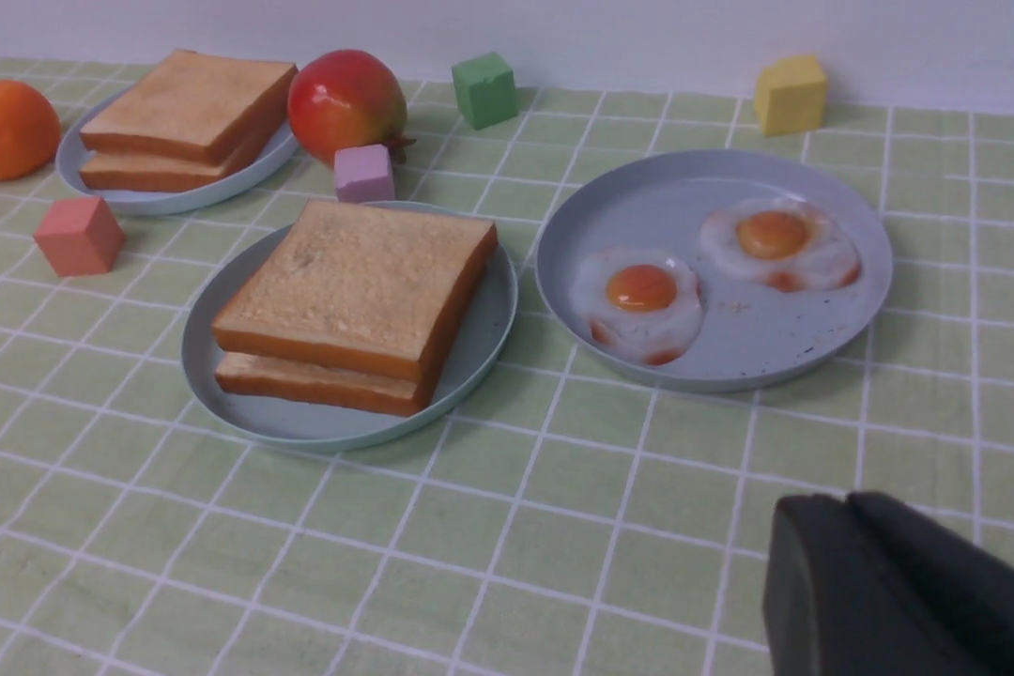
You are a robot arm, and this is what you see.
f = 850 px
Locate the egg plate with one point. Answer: (861, 301)
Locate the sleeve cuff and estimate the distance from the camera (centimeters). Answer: This photo doesn't show any sleeve cuff.
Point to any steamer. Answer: I can't tell, because I don't see any steamer.
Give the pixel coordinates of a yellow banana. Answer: I can't see the yellow banana here.
